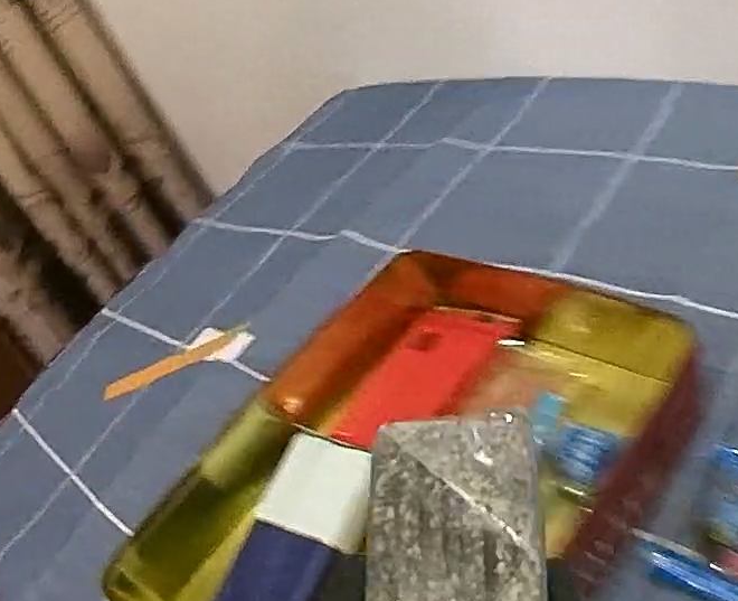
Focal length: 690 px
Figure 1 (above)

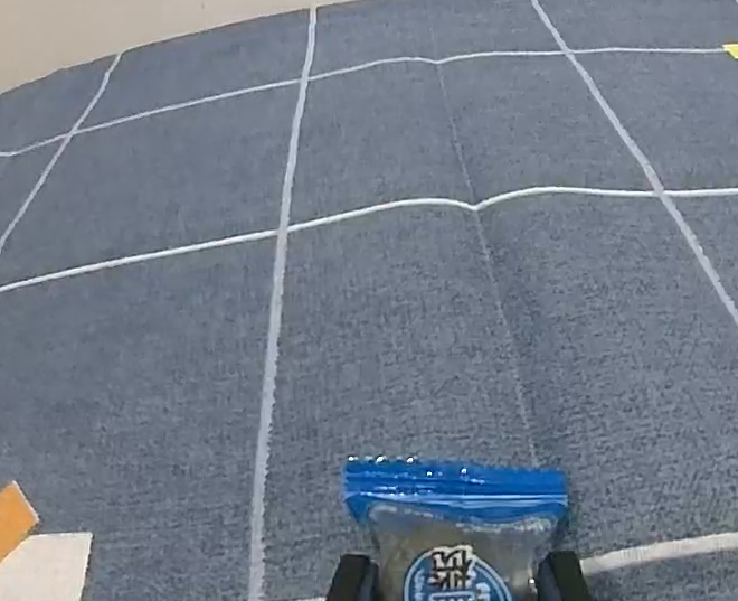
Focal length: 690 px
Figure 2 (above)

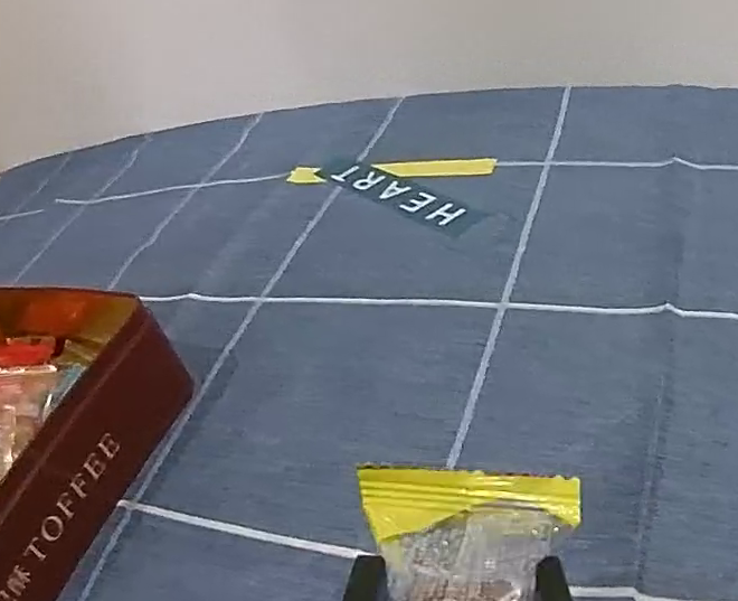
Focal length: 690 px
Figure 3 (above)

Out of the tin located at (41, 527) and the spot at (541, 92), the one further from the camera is the spot at (541, 92).
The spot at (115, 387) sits 10.4 inches from the camera.
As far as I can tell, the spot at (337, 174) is 17.2 inches from the camera.
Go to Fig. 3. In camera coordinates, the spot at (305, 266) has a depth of 14.1 inches.
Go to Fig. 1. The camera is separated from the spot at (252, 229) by 23.5 inches.
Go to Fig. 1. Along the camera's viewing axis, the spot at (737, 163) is 15.3 inches out.
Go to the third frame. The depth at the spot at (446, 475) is 4.9 inches.
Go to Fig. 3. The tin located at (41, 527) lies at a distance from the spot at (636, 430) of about 8.7 inches.
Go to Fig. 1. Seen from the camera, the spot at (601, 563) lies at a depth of 9.0 inches.
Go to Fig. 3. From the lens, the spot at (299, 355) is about 11.9 inches away.
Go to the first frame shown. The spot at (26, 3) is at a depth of 37.5 inches.
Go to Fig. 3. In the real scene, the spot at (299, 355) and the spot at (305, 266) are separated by 2.7 inches, point to point.
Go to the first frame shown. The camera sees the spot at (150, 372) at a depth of 19.6 inches.
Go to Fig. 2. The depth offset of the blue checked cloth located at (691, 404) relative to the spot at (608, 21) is -7.2 inches.
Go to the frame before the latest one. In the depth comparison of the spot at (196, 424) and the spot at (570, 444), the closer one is the spot at (570, 444).
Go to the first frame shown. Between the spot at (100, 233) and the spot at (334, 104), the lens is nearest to the spot at (334, 104).
